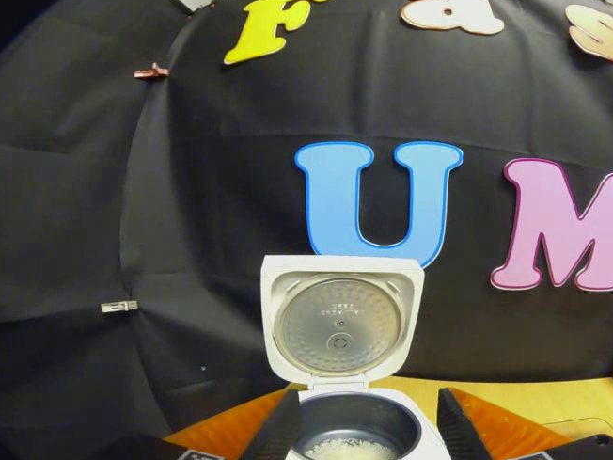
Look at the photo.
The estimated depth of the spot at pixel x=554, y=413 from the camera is 386 mm.
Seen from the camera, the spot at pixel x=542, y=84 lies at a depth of 409 mm.
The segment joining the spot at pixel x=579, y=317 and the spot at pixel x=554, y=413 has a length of 278 mm.
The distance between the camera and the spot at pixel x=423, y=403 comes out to 566 mm.
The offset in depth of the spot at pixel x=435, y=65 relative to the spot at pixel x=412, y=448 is 229 mm.
